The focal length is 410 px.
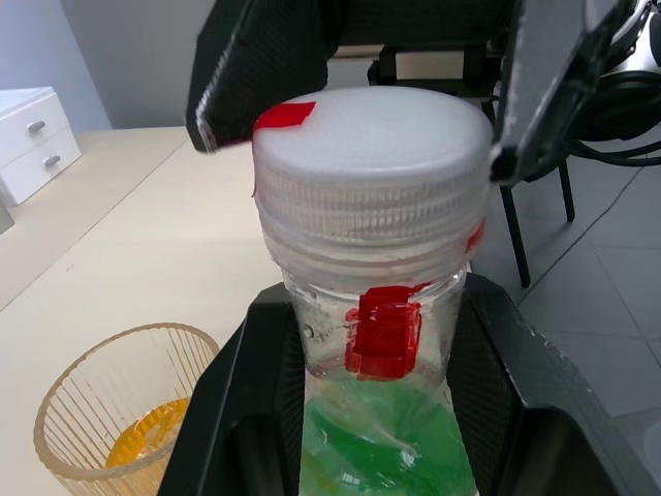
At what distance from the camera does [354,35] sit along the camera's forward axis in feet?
0.34

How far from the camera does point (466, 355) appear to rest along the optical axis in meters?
0.07

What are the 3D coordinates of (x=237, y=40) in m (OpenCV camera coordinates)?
(-0.015, -0.033, 0.065)

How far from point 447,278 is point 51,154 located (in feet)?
2.13

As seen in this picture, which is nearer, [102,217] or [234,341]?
[234,341]

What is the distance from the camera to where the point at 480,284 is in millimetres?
74

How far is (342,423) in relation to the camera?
9.2cm

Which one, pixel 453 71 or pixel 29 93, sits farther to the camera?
pixel 29 93

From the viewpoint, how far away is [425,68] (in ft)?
0.35

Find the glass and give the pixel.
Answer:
(119, 407)

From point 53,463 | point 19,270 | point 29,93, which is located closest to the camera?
point 53,463

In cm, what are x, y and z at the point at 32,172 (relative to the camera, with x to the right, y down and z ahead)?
(-38.5, -9.9, 51.9)

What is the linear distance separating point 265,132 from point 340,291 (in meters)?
0.03

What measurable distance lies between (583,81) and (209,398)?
76mm

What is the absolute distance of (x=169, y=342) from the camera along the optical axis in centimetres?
19.3

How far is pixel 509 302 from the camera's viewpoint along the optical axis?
7.0 cm

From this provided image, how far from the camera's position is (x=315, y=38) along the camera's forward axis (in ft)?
0.30
